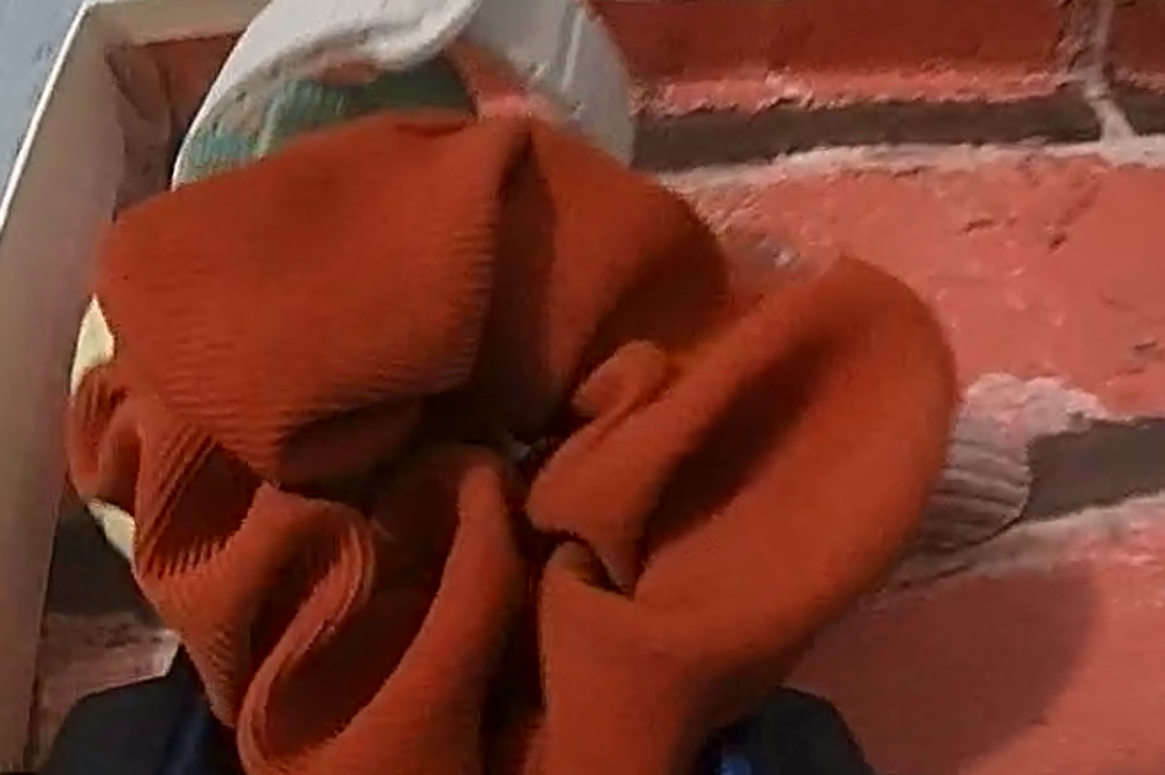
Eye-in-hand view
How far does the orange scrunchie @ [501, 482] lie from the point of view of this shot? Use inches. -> The orange scrunchie @ [501, 482] sits about 3.7in away.
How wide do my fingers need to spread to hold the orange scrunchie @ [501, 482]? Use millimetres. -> Roughly 70mm.
